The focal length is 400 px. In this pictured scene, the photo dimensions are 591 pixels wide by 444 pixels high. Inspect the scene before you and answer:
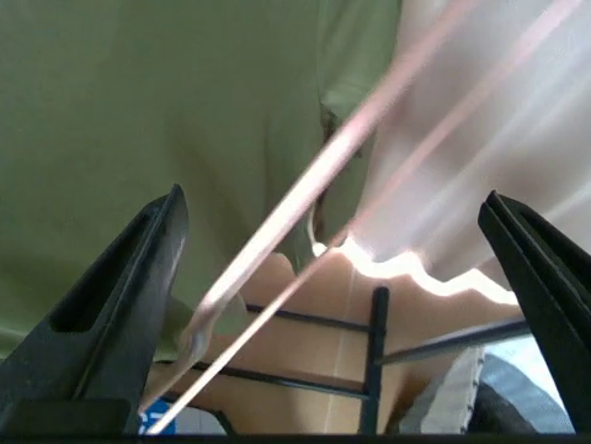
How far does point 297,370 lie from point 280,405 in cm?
8.9

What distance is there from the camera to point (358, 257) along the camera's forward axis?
108.2cm

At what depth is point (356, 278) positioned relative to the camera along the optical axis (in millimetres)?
1071

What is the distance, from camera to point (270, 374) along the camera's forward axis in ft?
3.23

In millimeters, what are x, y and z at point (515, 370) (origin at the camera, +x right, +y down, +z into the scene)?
(400, 270, 709)

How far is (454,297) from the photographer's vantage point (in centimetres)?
109.0

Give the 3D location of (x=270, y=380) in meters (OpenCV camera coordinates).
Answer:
(-0.061, 0.388, 0.982)

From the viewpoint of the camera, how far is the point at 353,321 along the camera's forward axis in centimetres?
103.8

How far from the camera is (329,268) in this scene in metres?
1.08

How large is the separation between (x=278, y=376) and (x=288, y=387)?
3.6 centimetres

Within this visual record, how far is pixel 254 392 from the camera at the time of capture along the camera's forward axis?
971 millimetres

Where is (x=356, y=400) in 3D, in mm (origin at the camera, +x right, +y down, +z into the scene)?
(152, 441, 983)

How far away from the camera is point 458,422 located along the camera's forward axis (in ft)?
1.89

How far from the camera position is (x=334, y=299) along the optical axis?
3.449 feet
